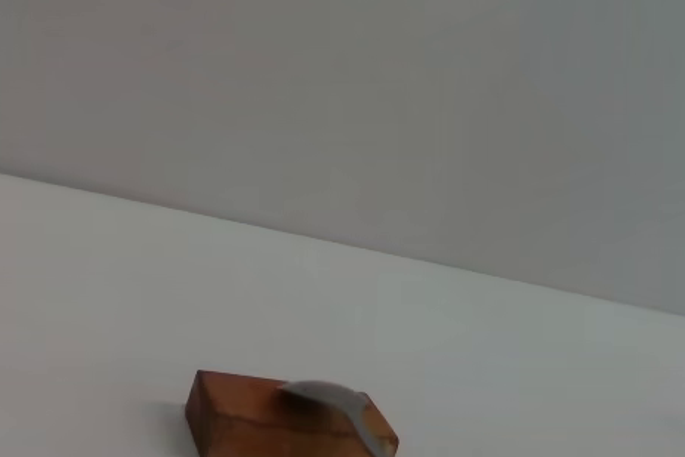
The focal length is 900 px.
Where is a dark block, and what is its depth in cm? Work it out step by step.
Location: (253, 425)
Edges: (186, 415), (353, 434)
Span in the image = sqrt((353 - 186)^2 + (434 - 415)^2) = 168 px
True span: about 5.2 cm
Distance = focal length * true span / span in the image = 900 * 5.2 / 168 = 27.9 cm
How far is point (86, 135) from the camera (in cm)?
49.3
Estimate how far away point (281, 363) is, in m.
0.352
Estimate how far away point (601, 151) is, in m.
0.589
